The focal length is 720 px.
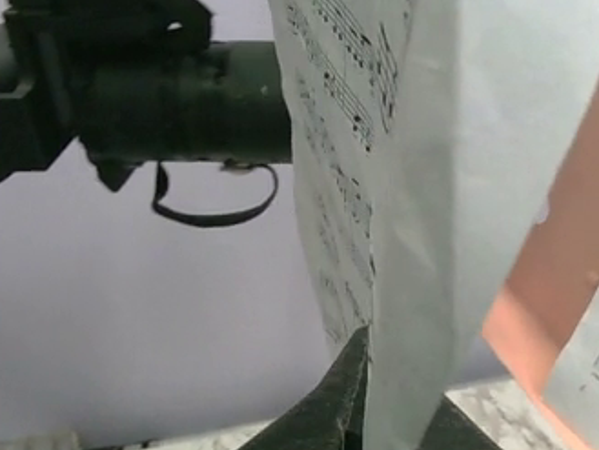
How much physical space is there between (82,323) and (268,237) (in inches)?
8.71

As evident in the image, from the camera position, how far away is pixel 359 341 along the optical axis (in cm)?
13.0

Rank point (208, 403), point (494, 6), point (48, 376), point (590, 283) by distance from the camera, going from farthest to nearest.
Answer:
point (208, 403)
point (48, 376)
point (590, 283)
point (494, 6)

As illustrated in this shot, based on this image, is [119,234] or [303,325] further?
[303,325]

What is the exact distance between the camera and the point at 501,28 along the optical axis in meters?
0.07

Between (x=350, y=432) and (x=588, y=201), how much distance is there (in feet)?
0.90

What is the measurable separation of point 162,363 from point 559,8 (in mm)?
846

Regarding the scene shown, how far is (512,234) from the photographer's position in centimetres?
7.5

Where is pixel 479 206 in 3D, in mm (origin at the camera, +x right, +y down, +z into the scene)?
(19, -2, 75)

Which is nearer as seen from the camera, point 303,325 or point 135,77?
point 135,77

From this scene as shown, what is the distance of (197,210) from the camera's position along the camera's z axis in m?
0.78

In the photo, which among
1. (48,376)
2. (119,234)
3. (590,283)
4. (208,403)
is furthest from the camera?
(208,403)

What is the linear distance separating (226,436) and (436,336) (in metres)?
0.84

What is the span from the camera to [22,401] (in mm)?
858

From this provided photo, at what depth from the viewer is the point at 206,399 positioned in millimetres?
911

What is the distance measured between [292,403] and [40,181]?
0.42 metres

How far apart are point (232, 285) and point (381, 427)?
75.4 cm

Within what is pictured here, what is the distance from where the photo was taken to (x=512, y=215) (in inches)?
2.93

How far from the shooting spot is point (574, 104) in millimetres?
69

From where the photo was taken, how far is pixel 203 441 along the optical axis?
34.62 inches

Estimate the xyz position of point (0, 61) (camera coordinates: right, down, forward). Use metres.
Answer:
(-0.130, -0.072, 0.342)

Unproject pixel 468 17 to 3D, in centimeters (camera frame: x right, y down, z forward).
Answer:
(1.6, -2.0, 6.7)

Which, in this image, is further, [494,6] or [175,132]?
[175,132]
